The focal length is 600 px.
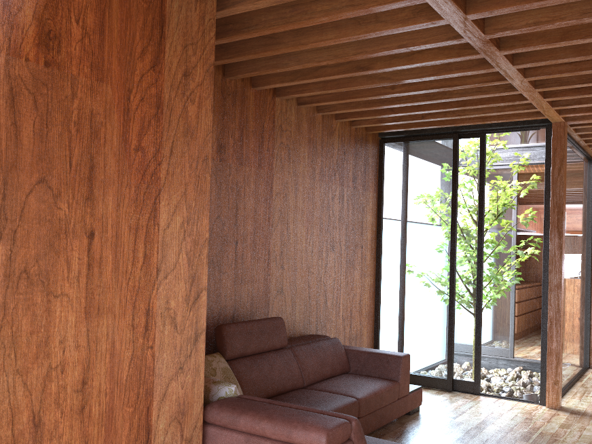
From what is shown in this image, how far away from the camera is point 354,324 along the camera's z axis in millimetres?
5315

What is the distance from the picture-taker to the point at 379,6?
265 centimetres

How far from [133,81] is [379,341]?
404cm

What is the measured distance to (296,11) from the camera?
2.89 m

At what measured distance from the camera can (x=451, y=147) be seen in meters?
5.32

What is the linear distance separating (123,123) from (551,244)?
12.4 ft

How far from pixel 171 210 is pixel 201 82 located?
55cm

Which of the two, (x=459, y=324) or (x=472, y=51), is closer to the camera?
(x=472, y=51)

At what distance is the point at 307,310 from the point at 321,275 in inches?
12.8

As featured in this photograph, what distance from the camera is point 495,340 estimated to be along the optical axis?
7036 mm

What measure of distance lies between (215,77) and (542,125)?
277 centimetres

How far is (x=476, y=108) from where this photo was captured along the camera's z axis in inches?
183

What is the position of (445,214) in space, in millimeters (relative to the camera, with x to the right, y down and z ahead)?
(1327, -69, 5321)

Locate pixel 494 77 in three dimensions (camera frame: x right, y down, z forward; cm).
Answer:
(124, -90, 374)

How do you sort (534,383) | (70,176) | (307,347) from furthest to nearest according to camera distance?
1. (534,383)
2. (307,347)
3. (70,176)

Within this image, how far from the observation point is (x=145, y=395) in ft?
7.28

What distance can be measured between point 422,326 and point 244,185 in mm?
2333

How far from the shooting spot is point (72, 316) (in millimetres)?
1967

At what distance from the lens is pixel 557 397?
15.4 feet

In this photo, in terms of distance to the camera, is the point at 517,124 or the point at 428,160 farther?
the point at 428,160

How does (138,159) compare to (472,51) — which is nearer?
(138,159)

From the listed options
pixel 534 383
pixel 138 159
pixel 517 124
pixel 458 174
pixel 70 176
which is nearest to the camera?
pixel 70 176

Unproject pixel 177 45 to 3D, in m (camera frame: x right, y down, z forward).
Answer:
(-0.46, -0.68, 2.36)
